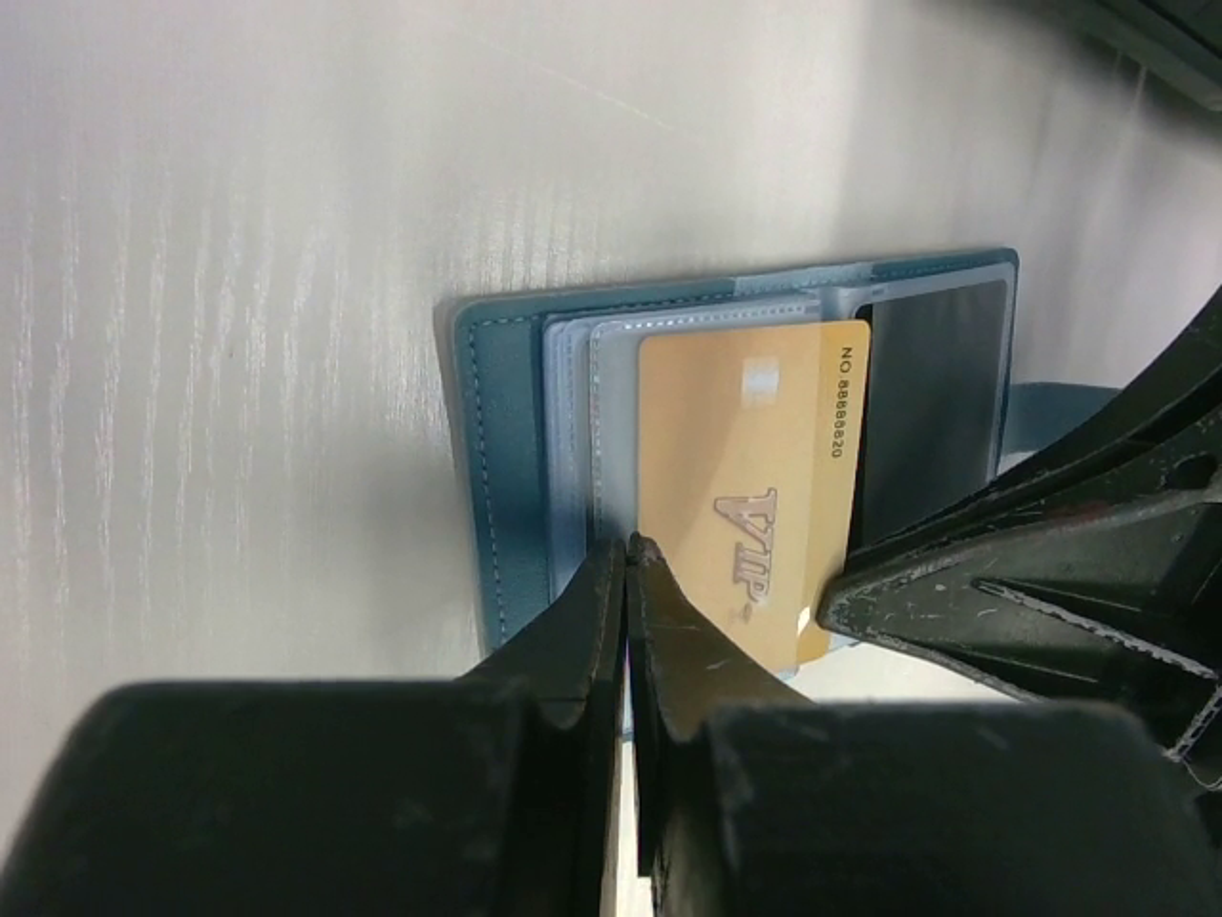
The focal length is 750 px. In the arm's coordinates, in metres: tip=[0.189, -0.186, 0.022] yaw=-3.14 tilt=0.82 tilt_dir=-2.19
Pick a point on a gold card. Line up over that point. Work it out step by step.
Gold card: at (739, 402)
Spot straight below the gripper: (596, 538)
Gap right in the picture ≈ 0.028 m
Gap up in the picture ≈ 0.029 m
Picture right, in the arm's axes = (cos(yaw), sin(yaw)) = (cos(-3.14), sin(-3.14)) = (-1.000, -0.002)
Picture up, in the arm's axes = (-sin(yaw), cos(yaw)) = (0.002, -1.000)
Move = gap right · picture right + gap up · picture up = 0.028 · (-1.000, -0.002) + 0.029 · (0.002, -1.000) = (-0.028, -0.029) m
Goal = tip + move = (0.189, -0.186) + (-0.028, -0.029) = (0.161, -0.215) m
Distance to move = √((-0.028)² + (-0.029)²) = 0.040 m
Lined up before moving (within 0.02 m)? 0.040 ≥ 0.02, so no
